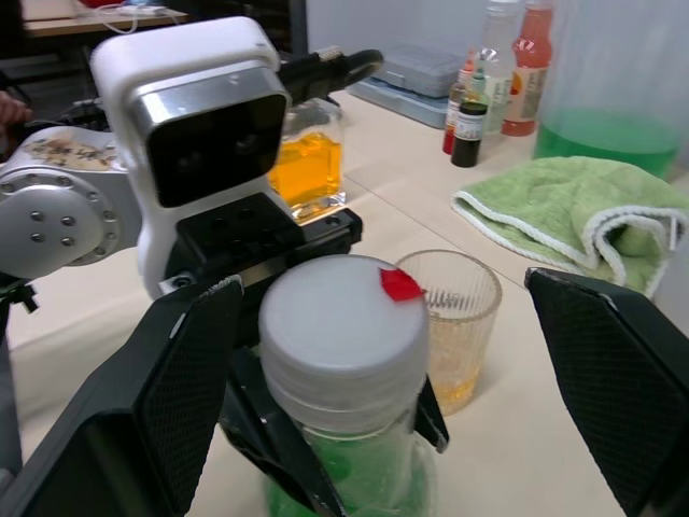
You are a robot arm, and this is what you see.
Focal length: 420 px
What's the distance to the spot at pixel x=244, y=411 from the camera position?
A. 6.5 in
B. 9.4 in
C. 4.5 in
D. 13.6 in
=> C
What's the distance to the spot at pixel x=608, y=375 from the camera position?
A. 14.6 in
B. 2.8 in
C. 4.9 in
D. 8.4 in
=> B
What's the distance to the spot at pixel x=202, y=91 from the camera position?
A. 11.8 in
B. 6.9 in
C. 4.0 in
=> C
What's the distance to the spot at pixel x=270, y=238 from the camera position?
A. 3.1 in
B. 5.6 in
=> B
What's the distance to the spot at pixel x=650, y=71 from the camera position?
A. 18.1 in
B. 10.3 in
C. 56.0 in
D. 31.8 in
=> A
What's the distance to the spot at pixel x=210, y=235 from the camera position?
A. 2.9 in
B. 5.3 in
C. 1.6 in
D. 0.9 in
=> B
